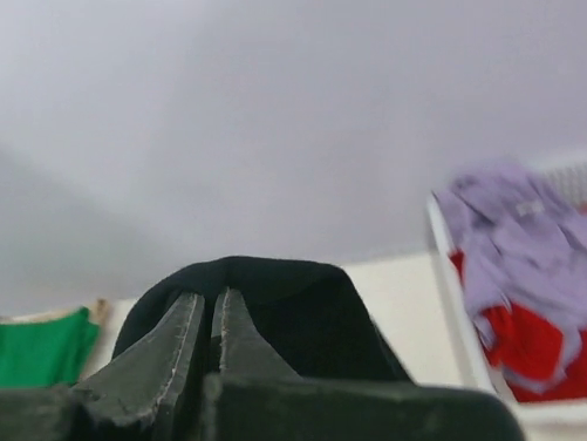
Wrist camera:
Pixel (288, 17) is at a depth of 23 inches.
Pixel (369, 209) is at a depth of 31 inches.
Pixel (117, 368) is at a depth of 3 inches.
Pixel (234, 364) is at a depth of 3 inches.
